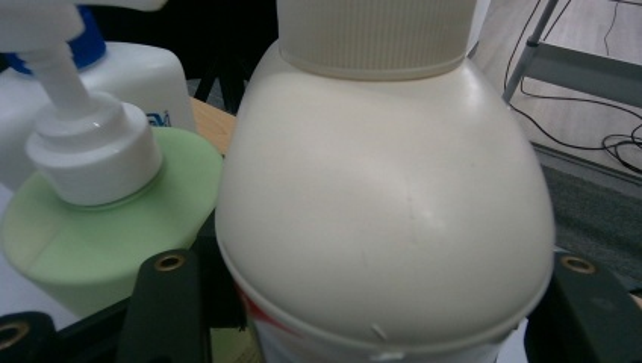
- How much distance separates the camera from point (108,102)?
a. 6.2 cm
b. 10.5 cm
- b.
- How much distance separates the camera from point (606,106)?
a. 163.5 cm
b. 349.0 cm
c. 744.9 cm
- a.
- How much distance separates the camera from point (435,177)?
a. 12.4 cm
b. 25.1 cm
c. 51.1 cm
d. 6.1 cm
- d.
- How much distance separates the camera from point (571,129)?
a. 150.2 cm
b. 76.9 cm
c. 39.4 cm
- a.
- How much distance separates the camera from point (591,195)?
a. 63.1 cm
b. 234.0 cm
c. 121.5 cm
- c.
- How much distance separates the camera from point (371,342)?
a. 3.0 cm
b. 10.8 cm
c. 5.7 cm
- c.
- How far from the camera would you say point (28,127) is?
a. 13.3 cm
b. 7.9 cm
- a.
